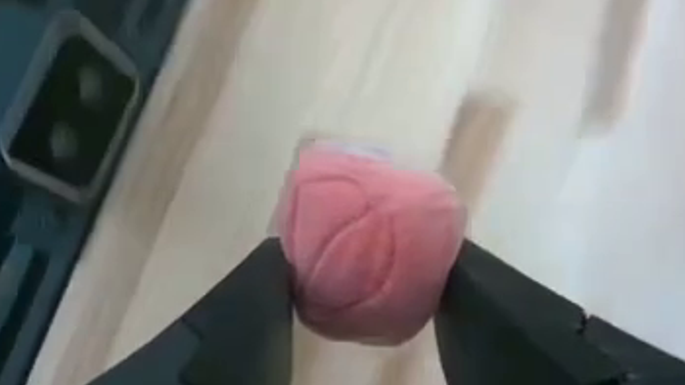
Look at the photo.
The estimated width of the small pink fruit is 2.6 centimeters.
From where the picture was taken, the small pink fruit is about 8.9 centimeters away.
